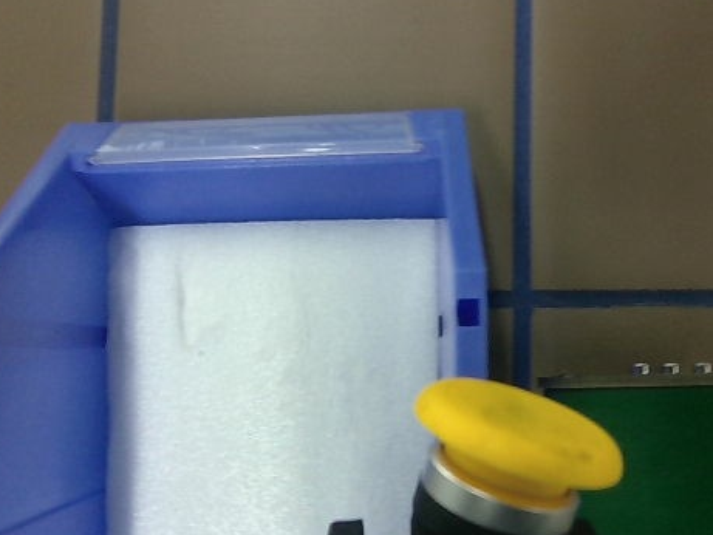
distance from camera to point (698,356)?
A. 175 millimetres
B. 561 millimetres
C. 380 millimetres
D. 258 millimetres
C

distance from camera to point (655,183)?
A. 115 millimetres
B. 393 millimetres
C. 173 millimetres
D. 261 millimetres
B

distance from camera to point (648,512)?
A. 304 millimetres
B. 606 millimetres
A

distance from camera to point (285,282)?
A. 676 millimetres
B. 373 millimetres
B

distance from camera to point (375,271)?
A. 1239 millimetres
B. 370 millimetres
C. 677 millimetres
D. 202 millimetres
B

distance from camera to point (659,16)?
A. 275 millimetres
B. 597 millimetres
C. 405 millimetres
C

